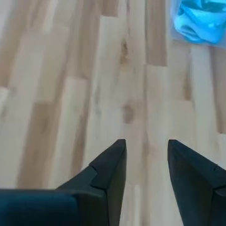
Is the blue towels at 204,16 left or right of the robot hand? Right.
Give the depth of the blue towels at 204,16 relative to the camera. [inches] Approx. 13.6 inches.
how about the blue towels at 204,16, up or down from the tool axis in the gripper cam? Up.
